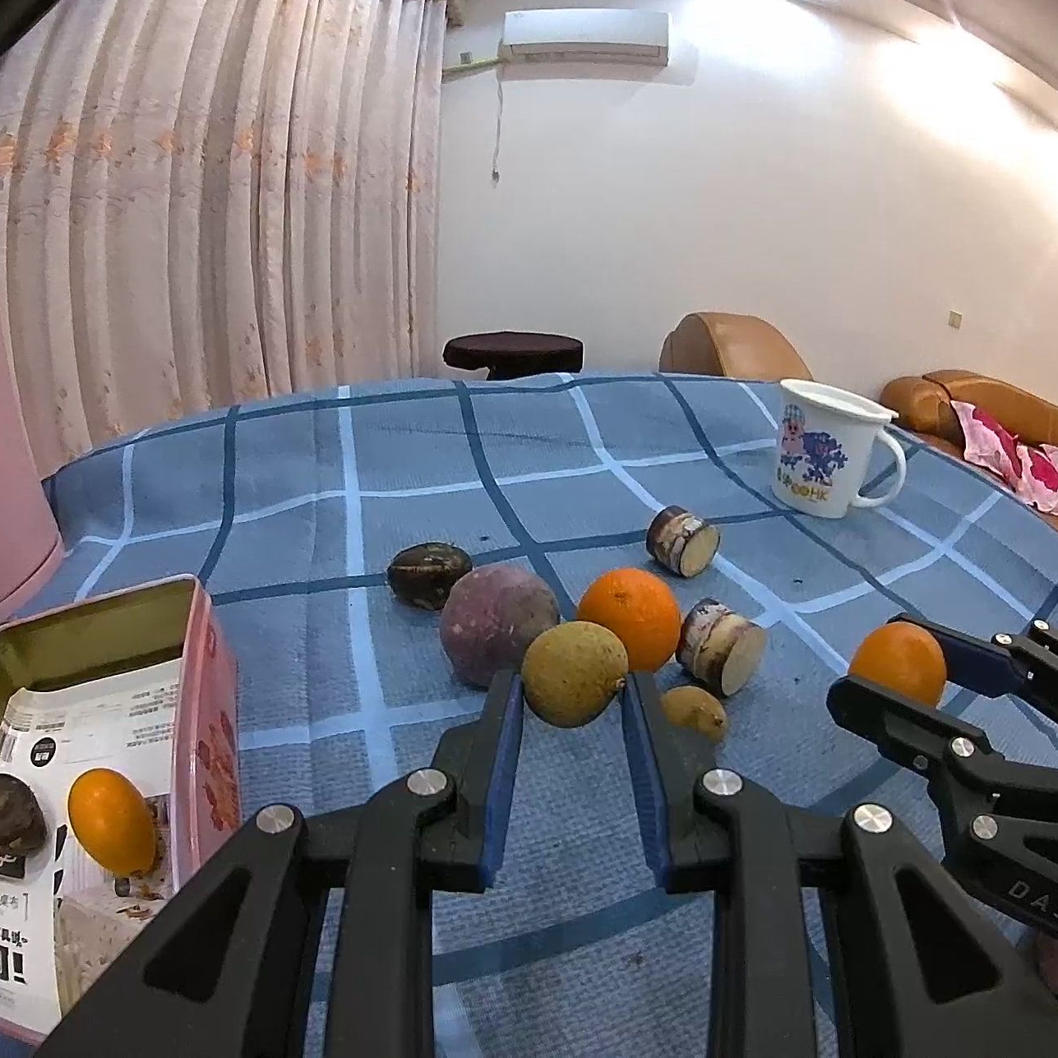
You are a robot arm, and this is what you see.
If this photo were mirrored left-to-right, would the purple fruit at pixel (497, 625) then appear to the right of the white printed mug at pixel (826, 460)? yes
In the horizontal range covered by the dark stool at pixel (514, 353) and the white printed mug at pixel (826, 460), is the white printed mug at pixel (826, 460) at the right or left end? right
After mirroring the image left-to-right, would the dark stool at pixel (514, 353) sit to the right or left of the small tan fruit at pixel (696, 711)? right
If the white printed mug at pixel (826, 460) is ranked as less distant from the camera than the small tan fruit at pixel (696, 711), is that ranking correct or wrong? wrong
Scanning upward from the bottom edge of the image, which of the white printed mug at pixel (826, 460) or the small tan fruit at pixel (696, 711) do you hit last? the white printed mug
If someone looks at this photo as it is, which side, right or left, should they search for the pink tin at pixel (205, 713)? left
